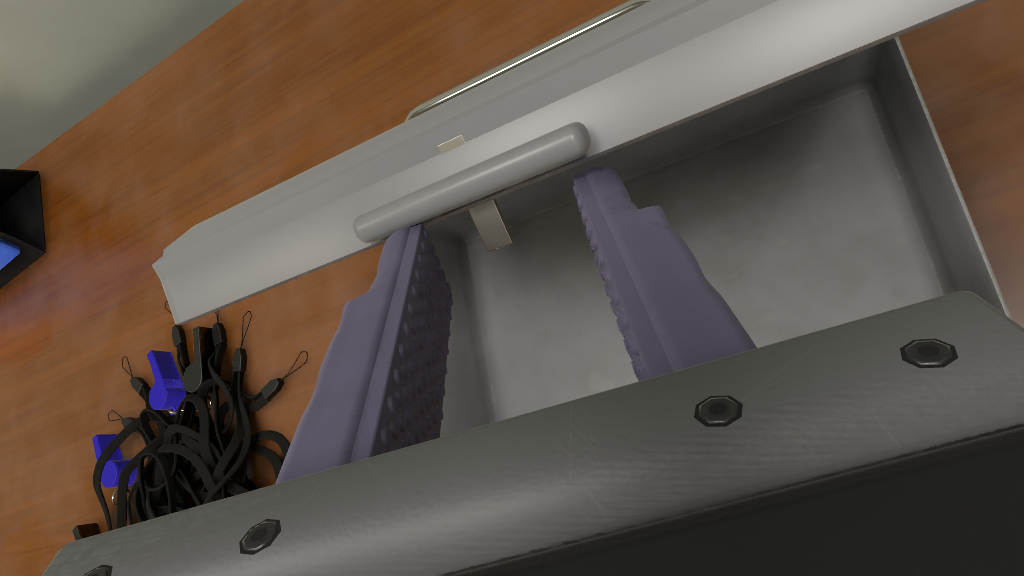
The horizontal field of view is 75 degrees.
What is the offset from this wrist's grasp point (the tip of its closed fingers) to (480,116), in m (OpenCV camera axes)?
(-0.007, -0.029, -0.016)

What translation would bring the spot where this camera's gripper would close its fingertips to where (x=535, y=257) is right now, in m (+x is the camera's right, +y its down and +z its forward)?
(0.014, -0.004, 0.203)

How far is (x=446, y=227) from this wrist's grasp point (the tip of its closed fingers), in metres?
0.22

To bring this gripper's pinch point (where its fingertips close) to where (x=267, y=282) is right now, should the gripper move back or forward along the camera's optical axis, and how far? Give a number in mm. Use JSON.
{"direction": "forward", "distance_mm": 22}

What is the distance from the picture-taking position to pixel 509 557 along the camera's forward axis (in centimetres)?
6.1

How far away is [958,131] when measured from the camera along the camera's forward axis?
30.0 centimetres

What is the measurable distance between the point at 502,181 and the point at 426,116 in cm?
3.4

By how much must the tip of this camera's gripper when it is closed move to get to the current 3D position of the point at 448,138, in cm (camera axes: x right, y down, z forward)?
(-1.6, -2.5, -1.1)

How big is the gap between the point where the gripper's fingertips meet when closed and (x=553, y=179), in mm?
188

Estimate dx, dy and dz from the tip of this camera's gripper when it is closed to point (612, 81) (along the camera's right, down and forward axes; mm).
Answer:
(24, -34, -29)

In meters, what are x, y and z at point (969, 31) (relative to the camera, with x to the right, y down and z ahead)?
(0.207, -0.116, 0.305)

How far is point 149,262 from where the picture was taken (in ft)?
1.87

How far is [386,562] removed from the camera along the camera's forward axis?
6.4cm

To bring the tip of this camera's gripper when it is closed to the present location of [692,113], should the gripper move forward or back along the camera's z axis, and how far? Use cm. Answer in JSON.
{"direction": "back", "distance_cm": 3.4}

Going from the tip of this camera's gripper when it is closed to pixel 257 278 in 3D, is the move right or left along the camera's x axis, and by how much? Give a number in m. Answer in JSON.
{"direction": "left", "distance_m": 0.078}

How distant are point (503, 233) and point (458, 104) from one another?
0.117 ft

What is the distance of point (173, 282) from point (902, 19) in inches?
8.46

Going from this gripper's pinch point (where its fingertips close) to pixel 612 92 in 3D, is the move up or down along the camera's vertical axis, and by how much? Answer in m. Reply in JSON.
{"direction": "up", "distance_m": 0.032}

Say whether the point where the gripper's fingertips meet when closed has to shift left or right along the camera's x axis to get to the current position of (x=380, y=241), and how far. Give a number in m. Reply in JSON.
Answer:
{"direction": "left", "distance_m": 0.036}

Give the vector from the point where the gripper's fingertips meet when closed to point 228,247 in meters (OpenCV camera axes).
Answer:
(-0.088, 0.001, 0.025)
